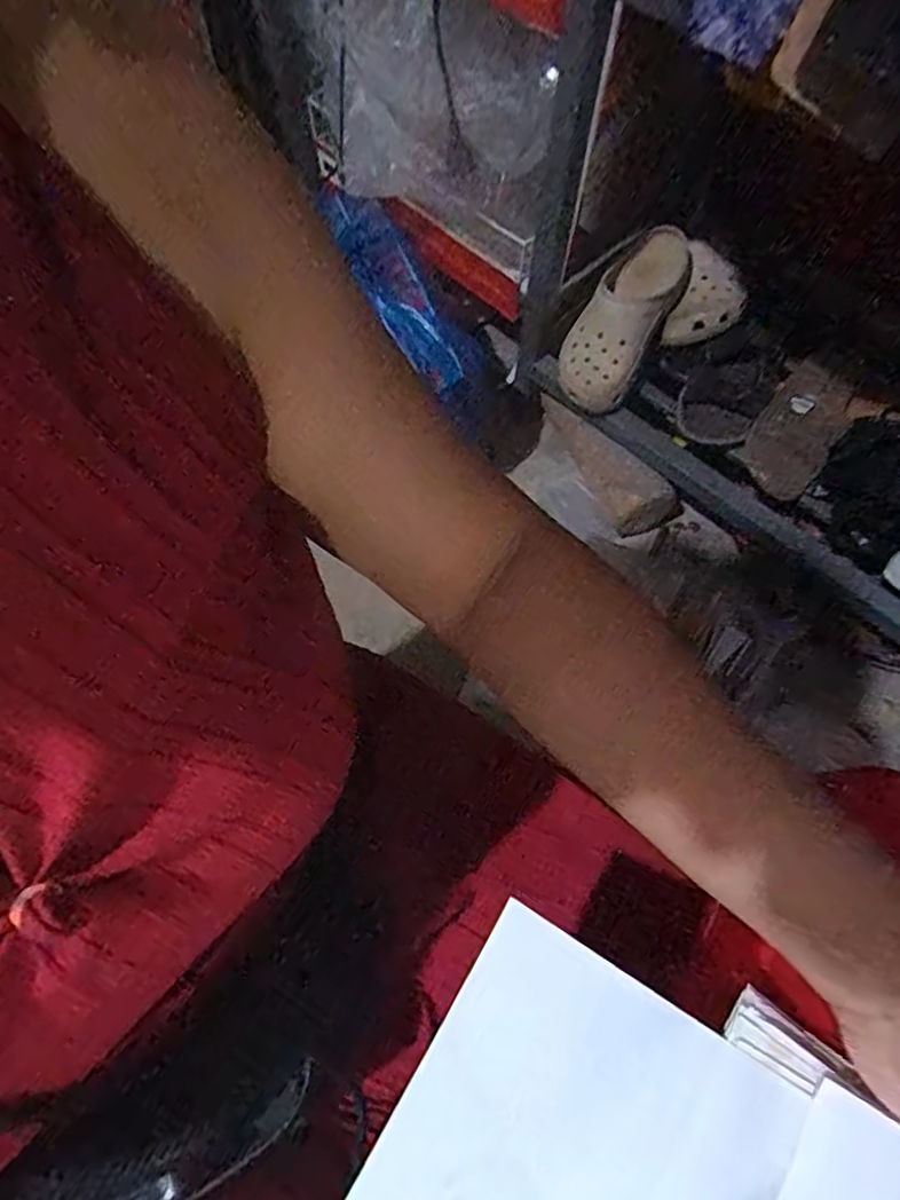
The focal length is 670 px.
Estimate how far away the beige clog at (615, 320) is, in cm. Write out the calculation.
Opposite edges: (674, 227), (575, 406)
Actual span ≈ 26.7 cm
Span in the image = √((674 − 575)² + (406 − 227)²) = 205 px
Depth = focal length × actual span ÷ span in the image = 670 × 26.7 ÷ 205 = 87.3 cm
